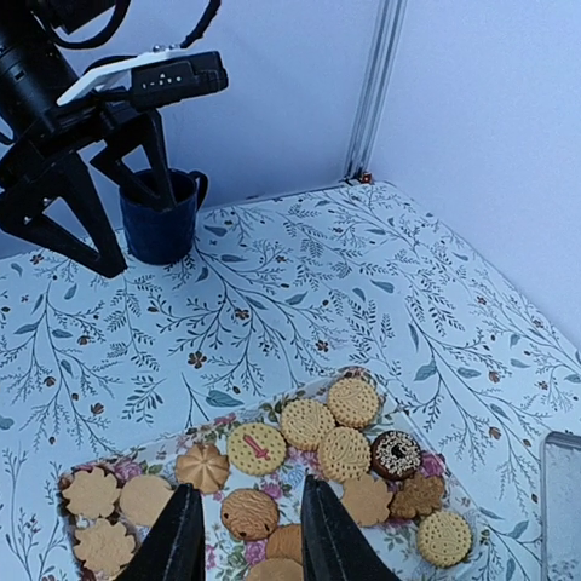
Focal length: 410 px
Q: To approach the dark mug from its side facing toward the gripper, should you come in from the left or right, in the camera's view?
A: right
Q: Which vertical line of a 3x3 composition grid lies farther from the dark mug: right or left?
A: right
